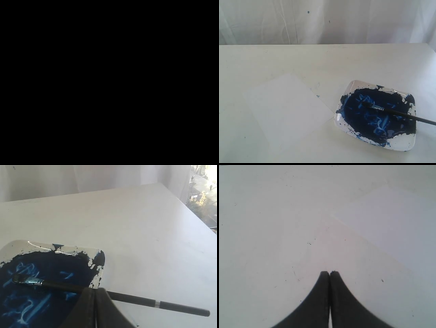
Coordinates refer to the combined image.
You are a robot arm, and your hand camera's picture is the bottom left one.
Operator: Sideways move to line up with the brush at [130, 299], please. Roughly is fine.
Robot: 6 centimetres right
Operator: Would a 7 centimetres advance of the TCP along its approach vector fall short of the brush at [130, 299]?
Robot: Yes
